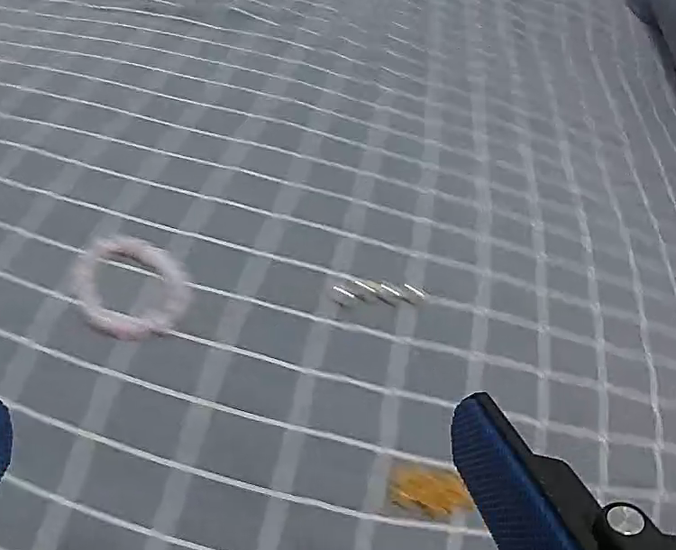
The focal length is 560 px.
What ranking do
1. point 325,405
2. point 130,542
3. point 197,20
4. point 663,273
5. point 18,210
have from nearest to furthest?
point 130,542
point 325,405
point 18,210
point 663,273
point 197,20

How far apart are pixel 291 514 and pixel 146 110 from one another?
0.332 metres

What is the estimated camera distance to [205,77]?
18.51 inches

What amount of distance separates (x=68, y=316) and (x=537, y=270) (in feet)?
1.076

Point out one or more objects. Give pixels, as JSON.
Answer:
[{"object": "pink bead bracelet", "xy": [133, 288]}]

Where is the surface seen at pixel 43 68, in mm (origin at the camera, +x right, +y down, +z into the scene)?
(-263, -190, 429)

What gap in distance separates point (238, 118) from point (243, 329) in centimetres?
20.8

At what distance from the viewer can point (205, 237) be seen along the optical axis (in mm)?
347

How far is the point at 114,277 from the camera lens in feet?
1.016

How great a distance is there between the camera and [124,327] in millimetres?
285

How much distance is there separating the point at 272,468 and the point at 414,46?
51.2cm

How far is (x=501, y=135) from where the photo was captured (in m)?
0.526

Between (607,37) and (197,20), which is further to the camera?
(607,37)

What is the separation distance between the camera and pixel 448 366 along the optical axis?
0.330m

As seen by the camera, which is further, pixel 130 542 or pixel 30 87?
pixel 30 87

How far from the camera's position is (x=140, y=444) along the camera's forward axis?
0.835 ft

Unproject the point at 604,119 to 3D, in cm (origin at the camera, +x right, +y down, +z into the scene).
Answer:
(33.6, -18.3, 61.3)

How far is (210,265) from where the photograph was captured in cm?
33.5
